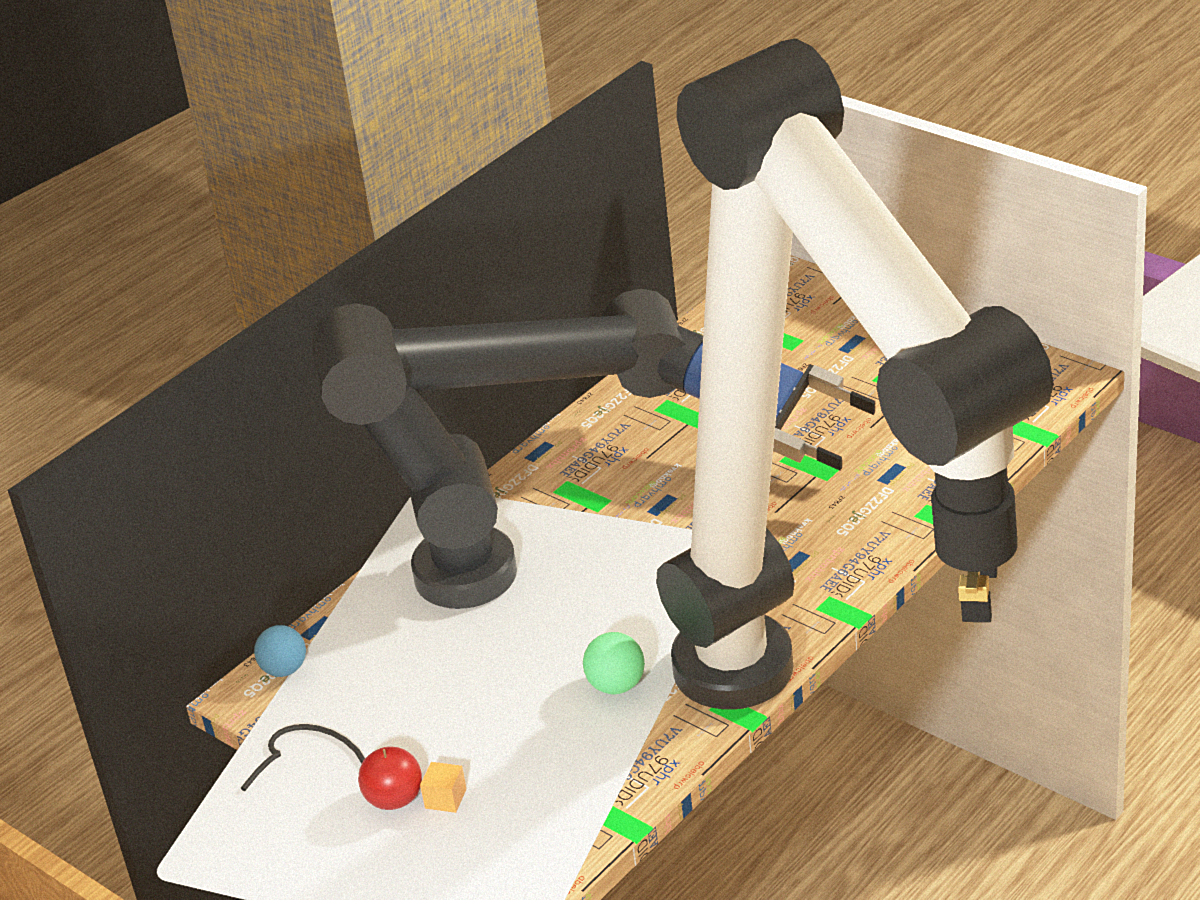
The cube at <443, 787> is how far from the camera? Use a full sentence. From the look of it, the cube at <443, 787> is 2.51 m from the camera.
In terms of depth, which comes first from the camera: the spot at pixel <1, 311> or the spot at pixel <443, 537>? Use a full sentence. Of the spot at pixel <1, 311> and the spot at pixel <443, 537>, nearest the camera position is the spot at pixel <443, 537>.
farther from camera: the spot at pixel <783, 491> or the spot at pixel <1141, 737>? Use a full sentence. Of the pair the spot at pixel <783, 491> and the spot at pixel <1141, 737>, the one farther out is the spot at pixel <1141, 737>.
What distance separates the cube at <443, 787> from the ball at <613, 663>? Use a full sentence. The distance from the cube at <443, 787> to the ball at <613, 663> is 0.23 m.
